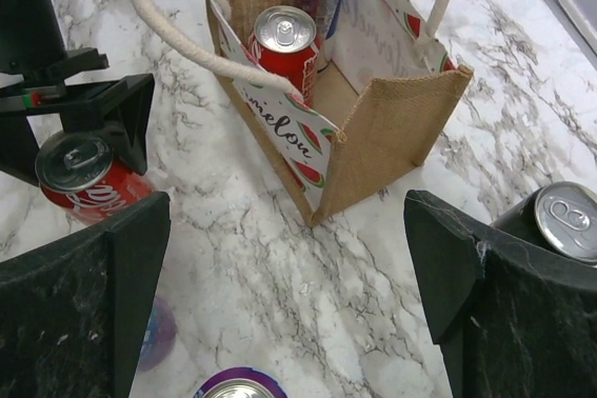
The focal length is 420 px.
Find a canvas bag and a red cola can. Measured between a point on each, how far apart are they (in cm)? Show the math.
Canvas bag: pixel (390, 90), depth ≈ 30.4 cm
Red cola can: pixel (83, 179), depth ≈ 28.8 cm
Offset across the image ≈ 22.6 cm
Depth offset = 30.4 − 28.8 = 1.6 cm
Straight-line distance = √(offset across the image² + depth offset²) = √(22.6² + 1.6²) = 22.7 cm
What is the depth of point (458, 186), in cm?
42.9
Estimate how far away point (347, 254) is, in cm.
39.0
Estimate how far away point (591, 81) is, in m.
0.506
